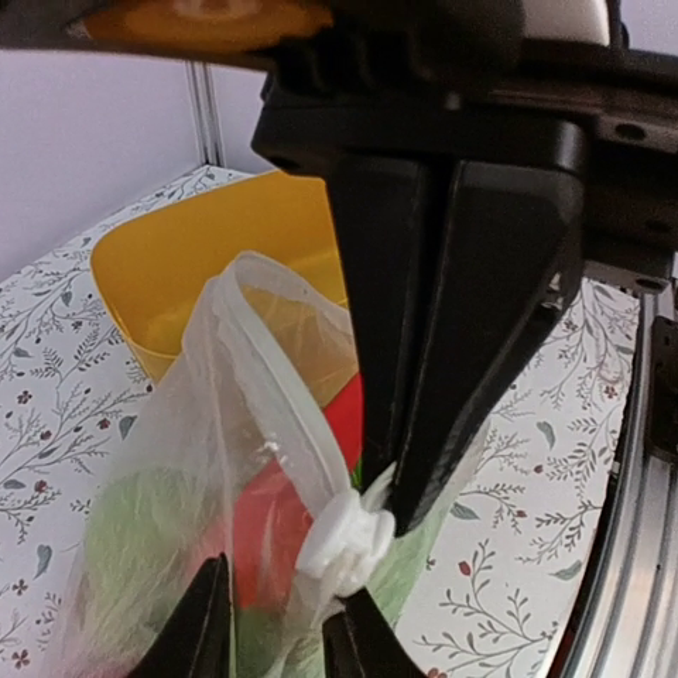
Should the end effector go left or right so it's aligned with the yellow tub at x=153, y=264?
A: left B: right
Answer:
A
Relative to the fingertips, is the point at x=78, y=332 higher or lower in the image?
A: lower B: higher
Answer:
B
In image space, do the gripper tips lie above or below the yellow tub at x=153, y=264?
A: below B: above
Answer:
A
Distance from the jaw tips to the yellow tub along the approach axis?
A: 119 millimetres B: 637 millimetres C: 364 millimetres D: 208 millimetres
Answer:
C
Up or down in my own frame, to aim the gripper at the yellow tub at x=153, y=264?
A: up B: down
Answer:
B
